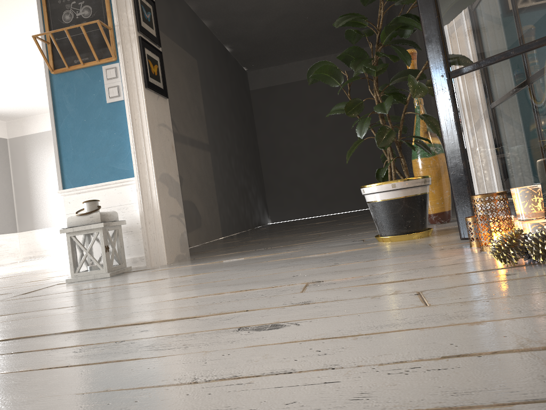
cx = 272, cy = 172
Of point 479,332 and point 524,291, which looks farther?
point 524,291

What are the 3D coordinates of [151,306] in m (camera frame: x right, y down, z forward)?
(-0.39, 0.42, 1.50)

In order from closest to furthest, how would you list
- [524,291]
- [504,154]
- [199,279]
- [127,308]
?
[524,291] → [127,308] → [504,154] → [199,279]

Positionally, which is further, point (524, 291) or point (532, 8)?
point (532, 8)

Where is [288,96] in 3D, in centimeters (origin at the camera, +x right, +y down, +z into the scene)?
(30, -146, 911)

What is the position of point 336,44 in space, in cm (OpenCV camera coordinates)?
(113, -230, 844)

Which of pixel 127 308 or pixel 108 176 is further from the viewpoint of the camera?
pixel 108 176

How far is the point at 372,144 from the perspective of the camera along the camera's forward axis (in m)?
8.78

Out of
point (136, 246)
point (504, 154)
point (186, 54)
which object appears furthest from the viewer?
point (186, 54)

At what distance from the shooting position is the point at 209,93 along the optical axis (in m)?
6.35

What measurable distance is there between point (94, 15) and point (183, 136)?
6.36 feet

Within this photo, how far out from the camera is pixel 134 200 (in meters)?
3.13

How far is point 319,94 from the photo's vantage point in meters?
9.01

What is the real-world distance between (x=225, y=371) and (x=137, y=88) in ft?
8.77

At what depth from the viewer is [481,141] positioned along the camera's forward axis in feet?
5.85

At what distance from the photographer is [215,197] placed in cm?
581

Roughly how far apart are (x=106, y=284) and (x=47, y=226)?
847cm

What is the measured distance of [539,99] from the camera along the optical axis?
63.1 inches

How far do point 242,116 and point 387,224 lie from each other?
6.06m

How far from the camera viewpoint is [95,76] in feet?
10.6

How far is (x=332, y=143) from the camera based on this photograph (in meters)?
8.91

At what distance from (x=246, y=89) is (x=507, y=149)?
24.6 feet

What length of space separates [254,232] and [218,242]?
112 centimetres
